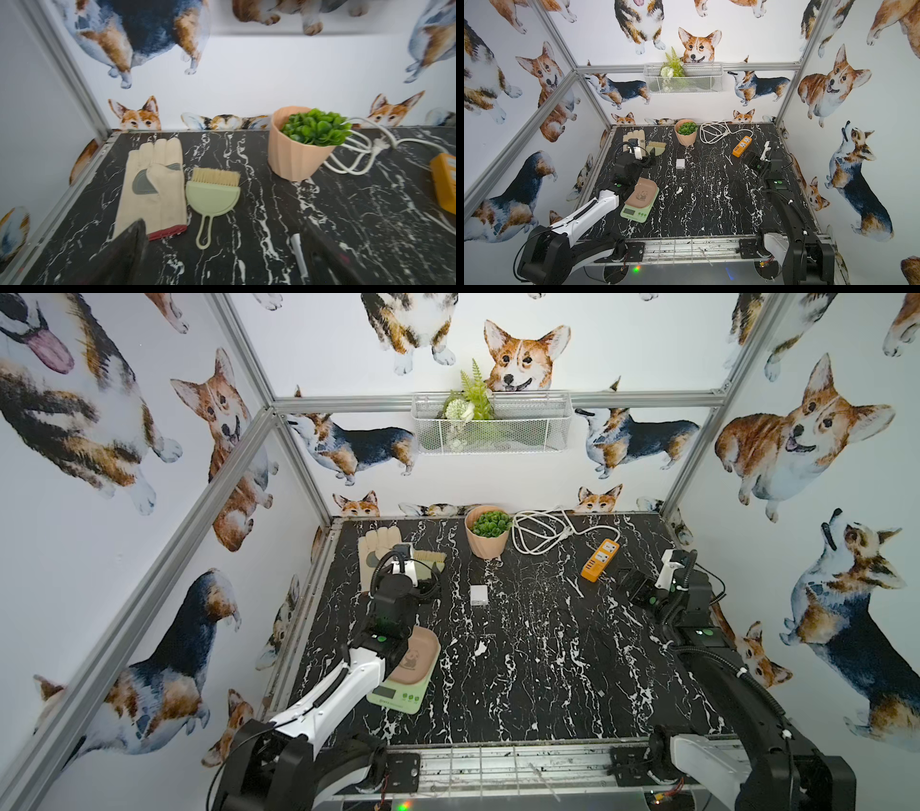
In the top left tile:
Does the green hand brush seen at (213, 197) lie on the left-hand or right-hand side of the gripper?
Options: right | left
left
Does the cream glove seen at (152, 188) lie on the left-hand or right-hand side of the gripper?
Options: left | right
left
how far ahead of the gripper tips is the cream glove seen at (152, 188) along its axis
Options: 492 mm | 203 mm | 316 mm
203 mm
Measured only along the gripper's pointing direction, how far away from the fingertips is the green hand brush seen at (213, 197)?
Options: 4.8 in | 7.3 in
7.3 in
